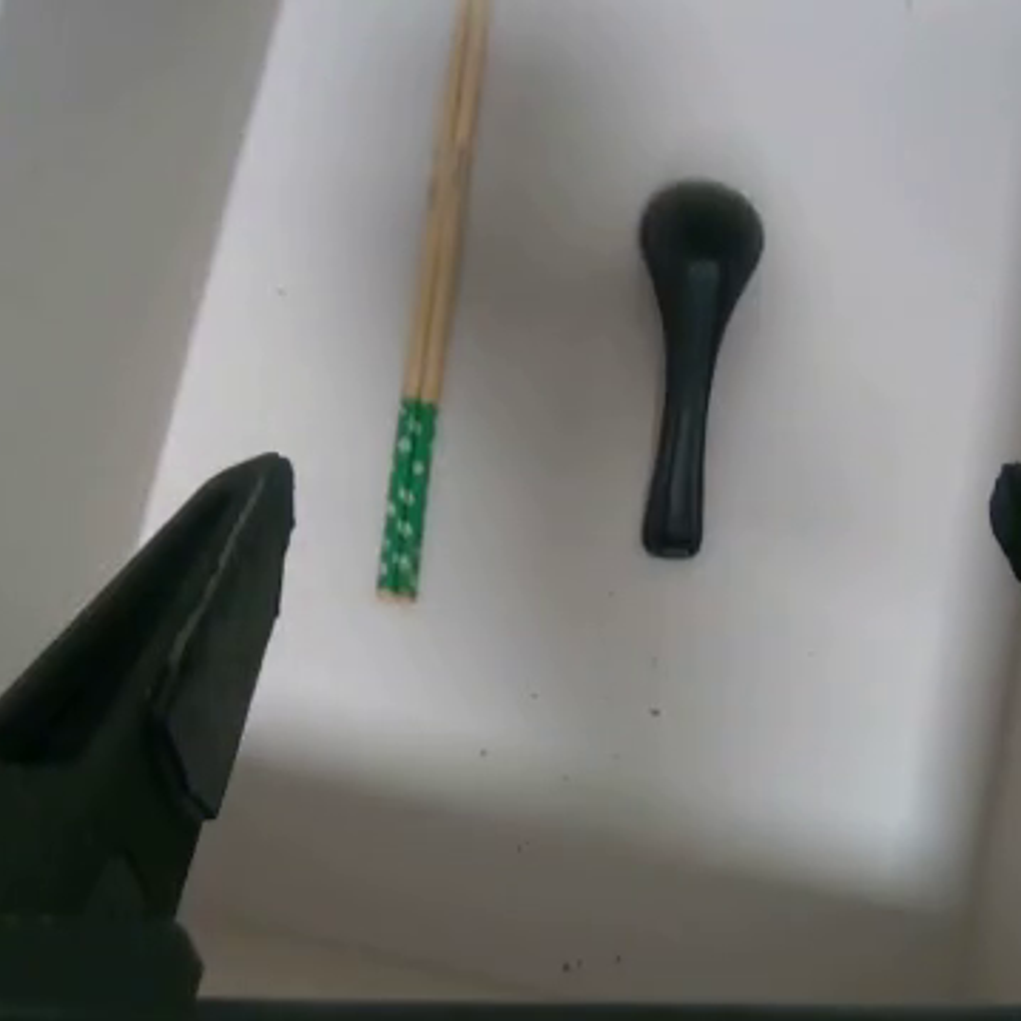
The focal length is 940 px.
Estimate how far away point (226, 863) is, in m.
0.350
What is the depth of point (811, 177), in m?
0.364
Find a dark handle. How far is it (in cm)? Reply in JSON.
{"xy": [678, 484], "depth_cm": 35.2}
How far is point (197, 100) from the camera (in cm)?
32.9
